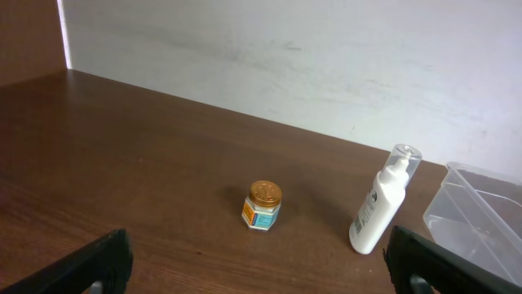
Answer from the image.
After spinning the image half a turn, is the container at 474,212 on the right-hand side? no
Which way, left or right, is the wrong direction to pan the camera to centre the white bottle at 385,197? left
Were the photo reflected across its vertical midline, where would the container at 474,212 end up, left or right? left
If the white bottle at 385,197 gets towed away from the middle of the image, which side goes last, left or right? left
